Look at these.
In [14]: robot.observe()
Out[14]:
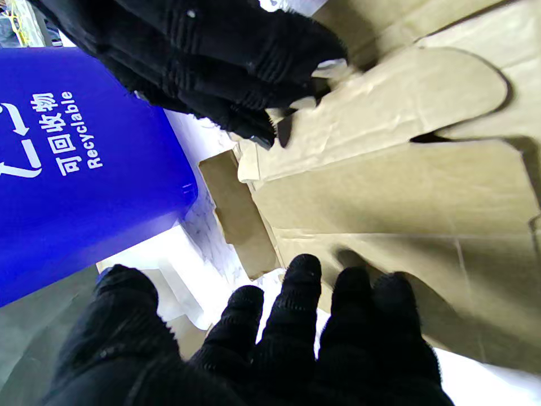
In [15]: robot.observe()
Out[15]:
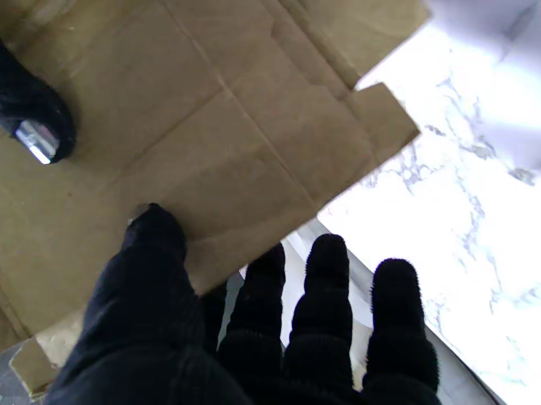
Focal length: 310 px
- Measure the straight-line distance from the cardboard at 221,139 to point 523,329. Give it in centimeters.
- ~28.9 cm
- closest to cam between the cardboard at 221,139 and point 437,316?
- the cardboard at 221,139
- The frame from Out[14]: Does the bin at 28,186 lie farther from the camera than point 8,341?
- no
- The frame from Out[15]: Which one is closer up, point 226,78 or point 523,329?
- point 226,78
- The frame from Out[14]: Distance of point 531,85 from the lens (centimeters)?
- ~8.7 cm
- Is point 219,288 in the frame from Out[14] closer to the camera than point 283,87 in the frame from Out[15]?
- no
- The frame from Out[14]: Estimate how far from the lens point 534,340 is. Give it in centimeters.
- ~10.7 cm
